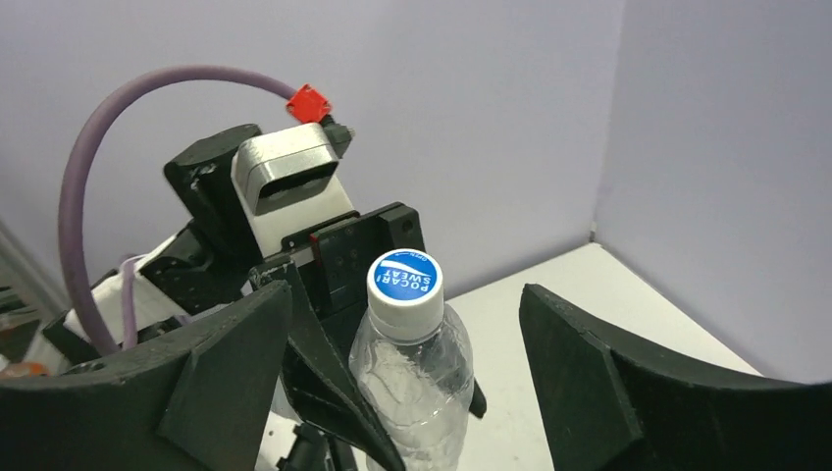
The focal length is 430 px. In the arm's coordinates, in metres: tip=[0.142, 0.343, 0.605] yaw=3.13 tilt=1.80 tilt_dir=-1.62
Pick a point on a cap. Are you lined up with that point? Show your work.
Cap: pixel (405, 296)
Going straight down, the gripper lands at: (413, 340)
Gap right in the image ≈ -0.001 m
Gap up in the image ≈ 0.005 m
Image right, in the arm's axes = (cos(yaw), sin(yaw)) = (cos(3.13), sin(3.13)) = (-1.000, 0.012)
Image up, in the arm's axes = (-sin(yaw), cos(yaw)) = (-0.012, -1.000)
Move = gap right × image right + gap up × image up = -0.001 × (-1.000, 0.012) + 0.005 × (-0.012, -1.000) = (0.001, -0.005) m
Target = tip + move = (0.142, 0.343) + (0.001, -0.005) = (0.143, 0.338) m
Length of the move = √(0.001² + (-0.005)²) = 0.005 m
Lined up (within 0.02 m)? 0.005 < 0.02, so yes
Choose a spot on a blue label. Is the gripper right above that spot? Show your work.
Blue label: pixel (405, 270)
Going straight down, the gripper lands at: (413, 340)
Gap right in the image ≈ -0.001 m
Gap up in the image ≈ 0.017 m
Image right, in the arm's axes = (cos(yaw), sin(yaw)) = (cos(3.13), sin(3.13)) = (-1.000, 0.012)
Image up, in the arm's axes = (-sin(yaw), cos(yaw)) = (-0.012, -1.000)
Move = gap right × image right + gap up × image up = -0.001 × (-1.000, 0.012) + 0.017 × (-0.012, -1.000) = (0.001, -0.017) m
Target = tip + move = (0.142, 0.343) + (0.001, -0.017) = (0.143, 0.326) m
Length of the move = √(0.001² + (-0.017)²) = 0.017 m
Lined up (within 0.02 m)? 0.017 < 0.02, so yes
